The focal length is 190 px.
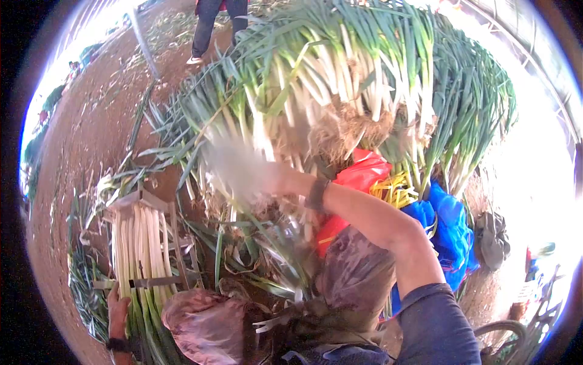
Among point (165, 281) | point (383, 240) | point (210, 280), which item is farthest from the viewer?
point (210, 280)

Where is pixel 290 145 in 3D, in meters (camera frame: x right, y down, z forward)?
(-0.051, -0.144, 0.666)

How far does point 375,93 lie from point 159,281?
99.6cm

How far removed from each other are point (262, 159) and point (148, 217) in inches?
18.73

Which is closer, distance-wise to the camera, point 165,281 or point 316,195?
point 316,195

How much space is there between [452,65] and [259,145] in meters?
0.973

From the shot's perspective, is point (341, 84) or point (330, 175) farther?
point (330, 175)

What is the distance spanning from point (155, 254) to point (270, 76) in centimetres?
79.8

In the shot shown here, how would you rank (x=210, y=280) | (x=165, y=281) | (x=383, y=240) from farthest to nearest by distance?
(x=210, y=280) → (x=165, y=281) → (x=383, y=240)

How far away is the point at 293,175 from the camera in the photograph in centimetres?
38.3

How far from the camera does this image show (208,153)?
2.407 feet

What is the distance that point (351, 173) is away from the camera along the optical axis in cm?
71.6

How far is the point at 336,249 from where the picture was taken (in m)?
0.426

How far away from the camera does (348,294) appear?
378 millimetres

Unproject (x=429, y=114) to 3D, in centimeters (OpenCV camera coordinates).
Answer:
(50.7, -28.7, 59.5)

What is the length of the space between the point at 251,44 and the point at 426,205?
1.097 m

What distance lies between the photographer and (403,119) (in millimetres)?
628

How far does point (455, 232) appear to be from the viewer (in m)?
0.657

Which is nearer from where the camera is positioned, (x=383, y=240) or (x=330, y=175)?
(x=383, y=240)

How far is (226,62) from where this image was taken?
692mm

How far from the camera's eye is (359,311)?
0.368 meters

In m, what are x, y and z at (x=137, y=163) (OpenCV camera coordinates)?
(-1.056, -0.143, 0.812)

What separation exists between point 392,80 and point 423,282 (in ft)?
2.360
